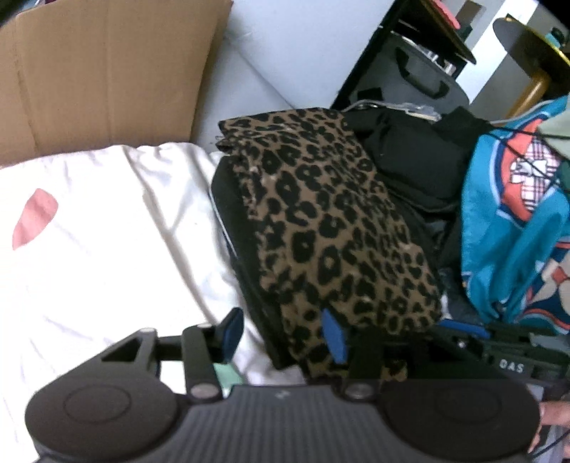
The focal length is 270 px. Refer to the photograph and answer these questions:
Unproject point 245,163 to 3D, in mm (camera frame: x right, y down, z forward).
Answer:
(-31, -69, 208)

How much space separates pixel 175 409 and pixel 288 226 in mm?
152

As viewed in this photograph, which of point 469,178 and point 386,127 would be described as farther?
point 386,127

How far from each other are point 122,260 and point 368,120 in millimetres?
393

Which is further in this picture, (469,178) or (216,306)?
(469,178)

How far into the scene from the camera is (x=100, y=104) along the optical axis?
208 mm

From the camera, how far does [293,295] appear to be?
175 mm

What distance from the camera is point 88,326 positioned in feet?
0.492

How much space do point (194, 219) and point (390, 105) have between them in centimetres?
46.2

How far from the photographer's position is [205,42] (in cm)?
19.6

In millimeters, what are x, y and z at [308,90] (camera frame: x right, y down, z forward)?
(35, -215, 310)

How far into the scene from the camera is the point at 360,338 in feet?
0.284

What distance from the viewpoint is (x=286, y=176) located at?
0.207 meters

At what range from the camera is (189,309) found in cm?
19.0

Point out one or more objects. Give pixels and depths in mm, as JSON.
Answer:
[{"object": "white sheet", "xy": [107, 256], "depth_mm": 190}]

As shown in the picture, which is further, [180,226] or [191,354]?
[180,226]

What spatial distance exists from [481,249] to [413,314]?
6.05 inches

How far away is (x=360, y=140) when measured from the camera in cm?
37.4
